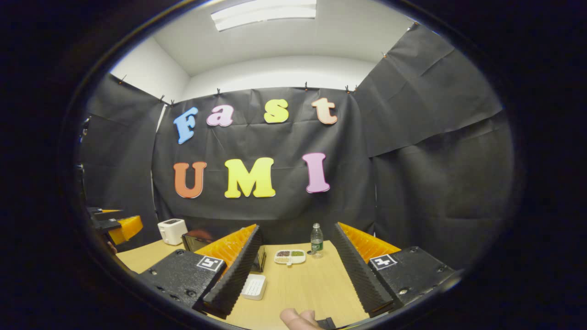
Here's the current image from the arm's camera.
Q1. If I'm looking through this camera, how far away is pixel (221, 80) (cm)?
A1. Depth: 137.8cm.

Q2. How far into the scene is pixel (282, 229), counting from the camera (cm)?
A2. 91.4cm or so.

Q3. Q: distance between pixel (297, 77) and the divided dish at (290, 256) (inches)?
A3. About 74.4in apart.

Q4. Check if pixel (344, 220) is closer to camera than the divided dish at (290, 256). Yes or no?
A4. no

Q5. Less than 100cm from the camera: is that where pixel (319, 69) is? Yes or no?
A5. no

